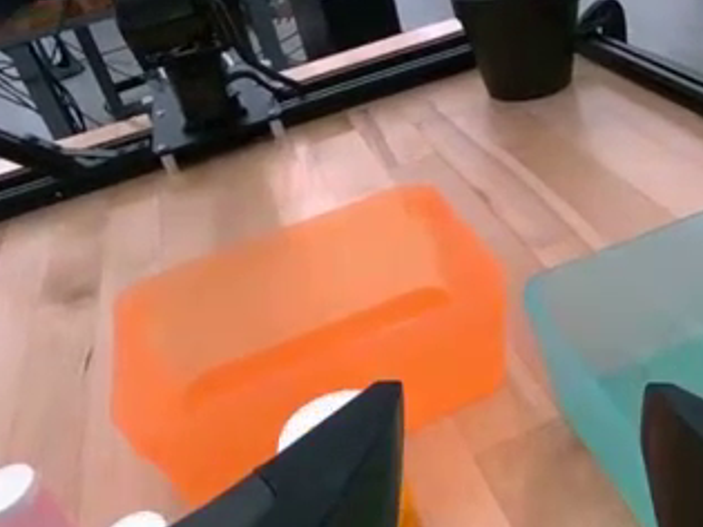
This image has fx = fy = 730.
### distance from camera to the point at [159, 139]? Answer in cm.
Estimated at 73.3 centimetres.

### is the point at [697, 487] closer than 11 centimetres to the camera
Yes.

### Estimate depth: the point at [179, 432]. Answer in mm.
Roughly 323 millimetres from the viewpoint.

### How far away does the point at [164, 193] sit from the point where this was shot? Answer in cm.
Around 68.5 centimetres.

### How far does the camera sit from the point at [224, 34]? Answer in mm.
The point at [224, 34] sits about 688 millimetres away.

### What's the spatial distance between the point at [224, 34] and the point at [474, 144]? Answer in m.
It comes to 0.255 metres.

